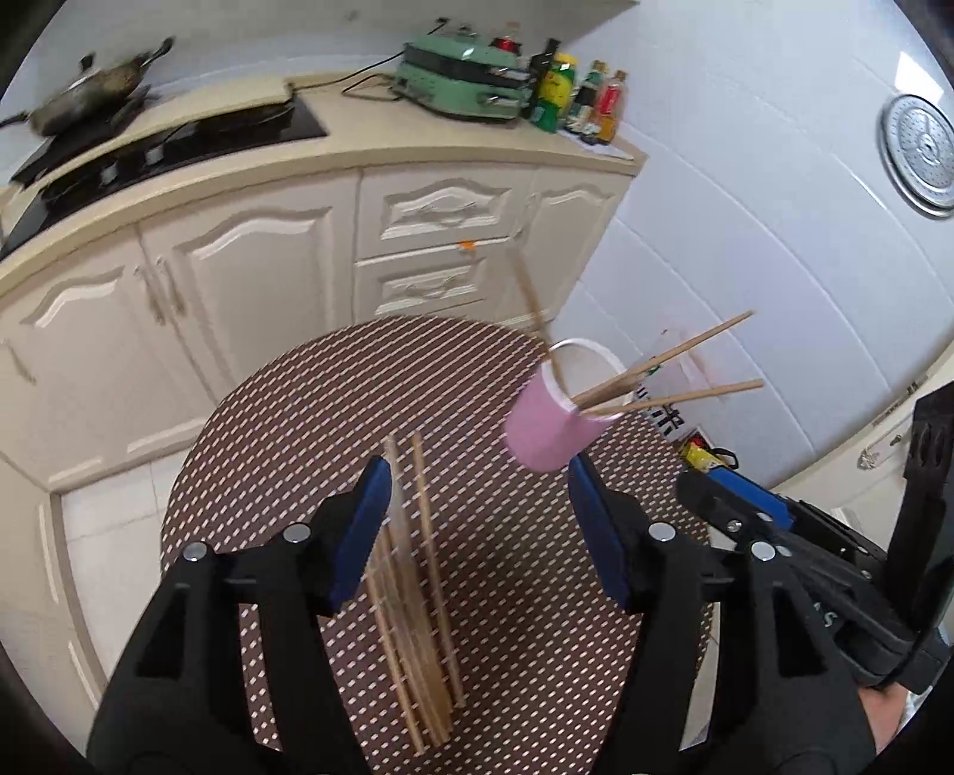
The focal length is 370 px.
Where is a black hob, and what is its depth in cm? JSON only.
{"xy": [253, 127], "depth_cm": 49.4}
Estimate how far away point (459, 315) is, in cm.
108.2
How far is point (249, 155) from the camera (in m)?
0.437
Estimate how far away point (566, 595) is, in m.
0.277
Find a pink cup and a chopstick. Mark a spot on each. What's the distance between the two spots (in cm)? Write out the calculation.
Pink cup: at (544, 428), depth ≈ 29.8 cm
Chopstick: at (614, 410), depth ≈ 27.2 cm
Difference across the image ≈ 5.4 cm
Depth difference = 29.8 − 27.2 = 2.6 cm
Distance = √(difference across the image² + depth difference²) = √(5.4² + 2.6²) = 6.0 cm
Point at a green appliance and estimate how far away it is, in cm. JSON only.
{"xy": [452, 74], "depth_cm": 60.8}
